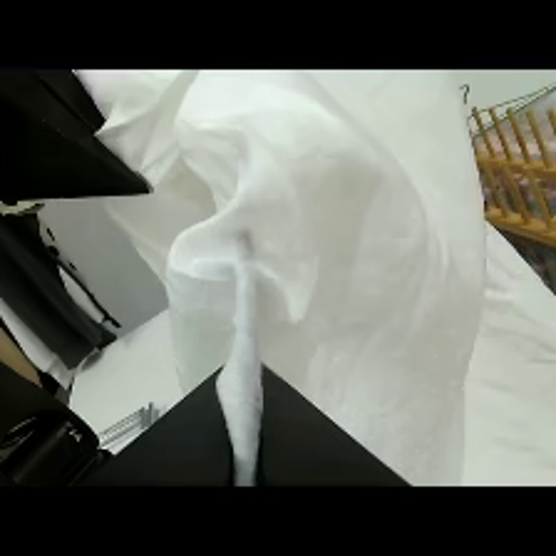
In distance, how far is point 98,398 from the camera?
1032mm

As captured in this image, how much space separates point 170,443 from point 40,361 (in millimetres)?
1291

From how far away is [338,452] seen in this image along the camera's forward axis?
0.362ft

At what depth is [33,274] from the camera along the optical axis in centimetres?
127.4

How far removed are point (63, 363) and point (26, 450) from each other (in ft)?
2.650

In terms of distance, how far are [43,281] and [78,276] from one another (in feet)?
0.738

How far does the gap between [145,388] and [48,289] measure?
0.480m

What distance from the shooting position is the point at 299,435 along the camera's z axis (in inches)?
4.63

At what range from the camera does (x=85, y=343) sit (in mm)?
1332

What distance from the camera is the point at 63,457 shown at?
1.861 feet

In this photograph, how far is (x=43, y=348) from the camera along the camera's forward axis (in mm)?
1308

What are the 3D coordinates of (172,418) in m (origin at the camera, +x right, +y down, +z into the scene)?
(-0.015, 0.024, 0.124)

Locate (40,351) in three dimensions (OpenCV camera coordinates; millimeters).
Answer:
(-460, 98, 1310)

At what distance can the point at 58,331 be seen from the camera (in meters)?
1.304

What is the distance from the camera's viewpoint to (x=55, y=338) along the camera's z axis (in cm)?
130.5

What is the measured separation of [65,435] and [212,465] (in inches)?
19.87

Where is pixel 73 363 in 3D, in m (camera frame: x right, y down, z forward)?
(-0.392, 0.129, 1.329)
